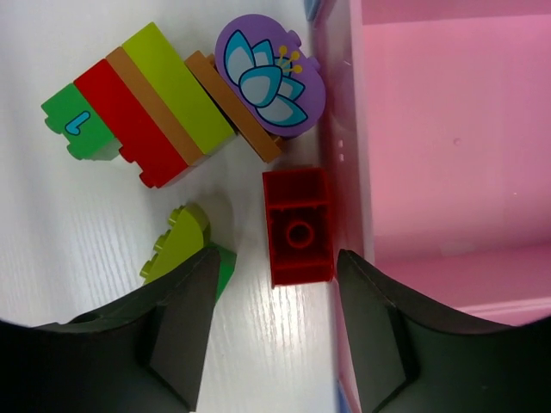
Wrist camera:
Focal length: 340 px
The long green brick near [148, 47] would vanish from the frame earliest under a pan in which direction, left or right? right
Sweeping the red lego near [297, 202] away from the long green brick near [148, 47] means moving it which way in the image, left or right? right
